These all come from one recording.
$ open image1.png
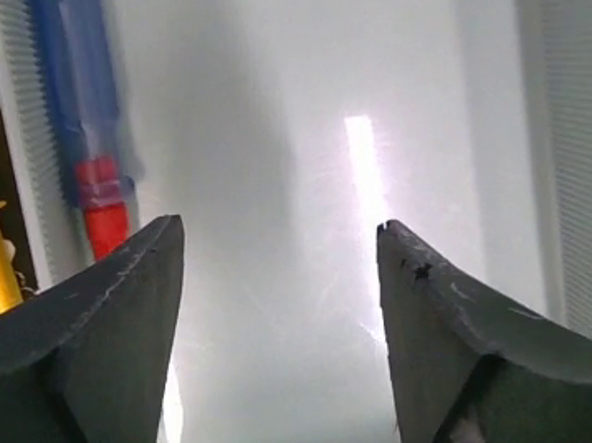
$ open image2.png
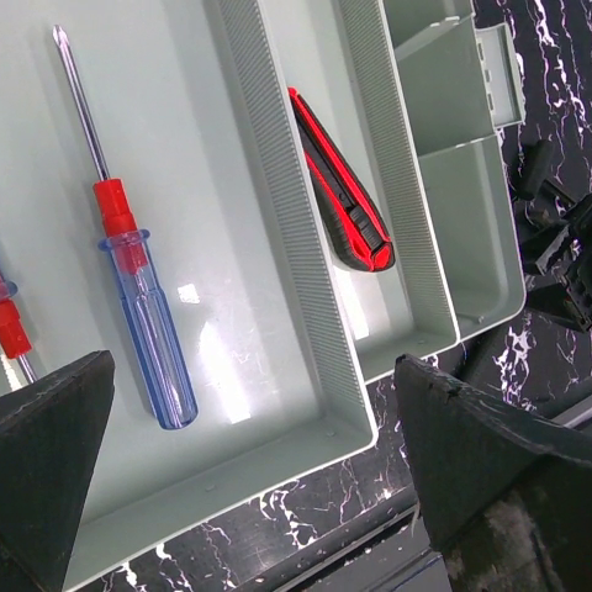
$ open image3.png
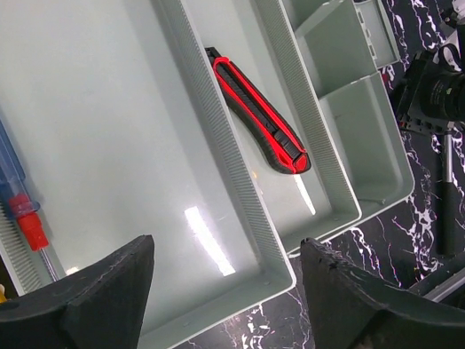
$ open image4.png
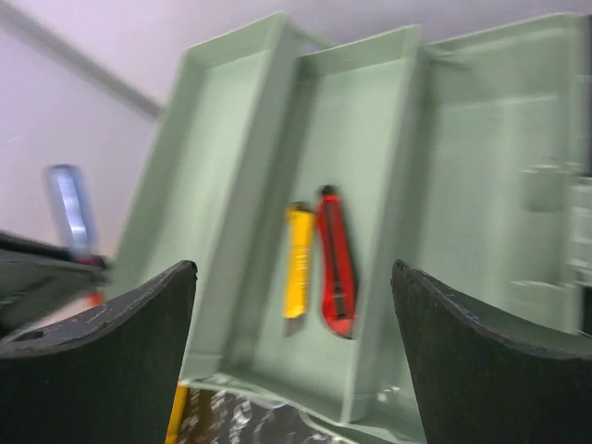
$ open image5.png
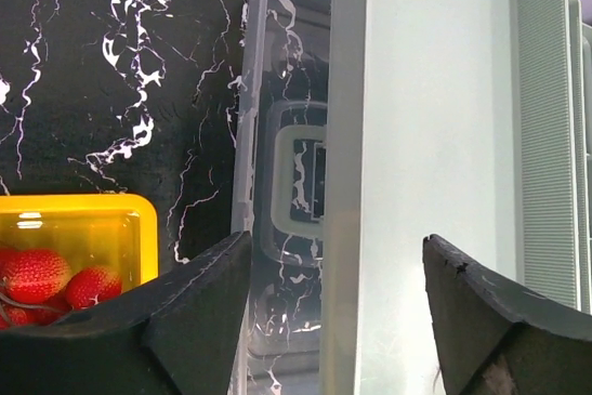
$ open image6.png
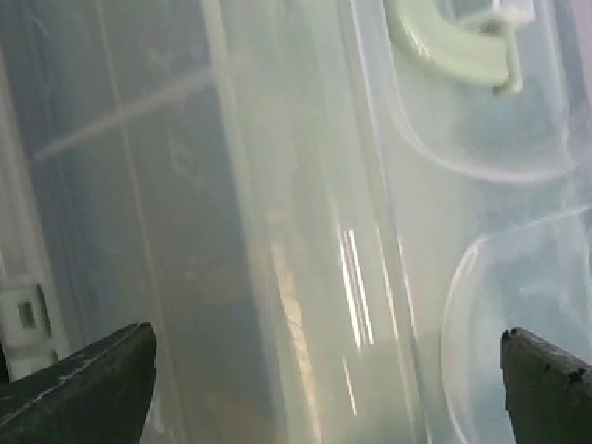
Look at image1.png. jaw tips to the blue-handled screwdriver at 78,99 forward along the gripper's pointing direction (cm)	4.8
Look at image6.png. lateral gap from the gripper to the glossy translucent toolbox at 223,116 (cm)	2.1 to the left
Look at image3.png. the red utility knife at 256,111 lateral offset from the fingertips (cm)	2.7 to the right
